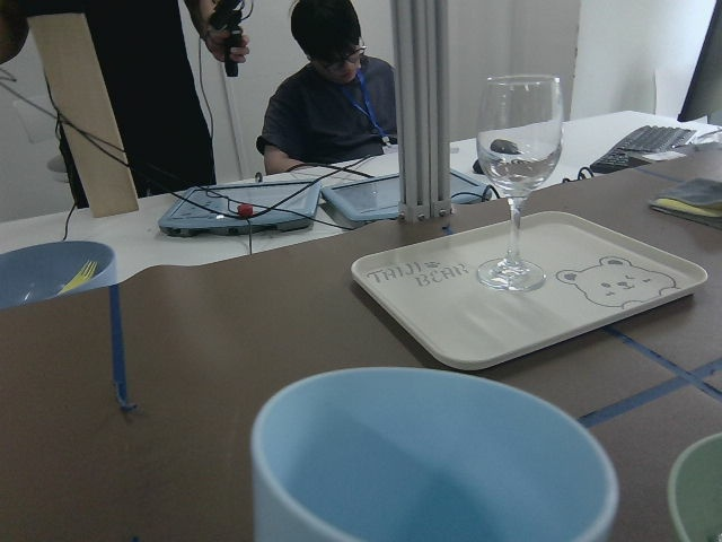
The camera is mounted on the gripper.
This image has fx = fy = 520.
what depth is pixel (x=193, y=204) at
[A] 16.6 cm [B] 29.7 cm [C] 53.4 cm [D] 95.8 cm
[D] 95.8 cm
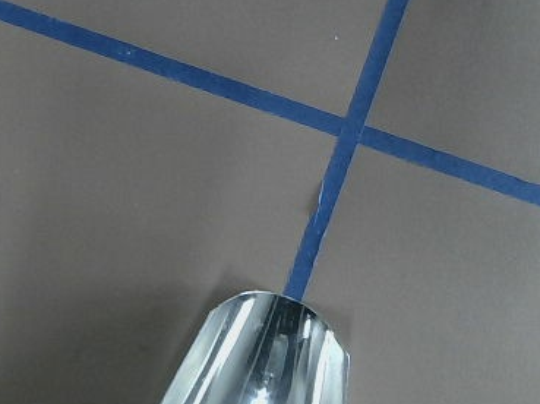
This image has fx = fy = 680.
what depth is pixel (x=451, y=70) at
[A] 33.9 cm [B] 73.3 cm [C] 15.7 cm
[A] 33.9 cm
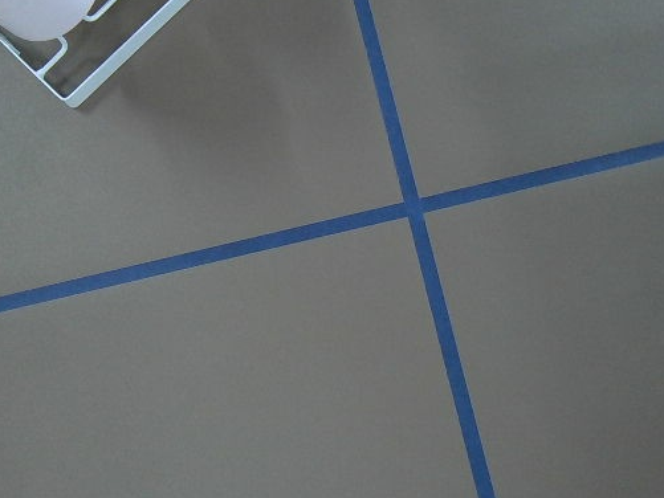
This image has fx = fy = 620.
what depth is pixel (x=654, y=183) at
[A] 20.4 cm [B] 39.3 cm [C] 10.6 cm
[B] 39.3 cm
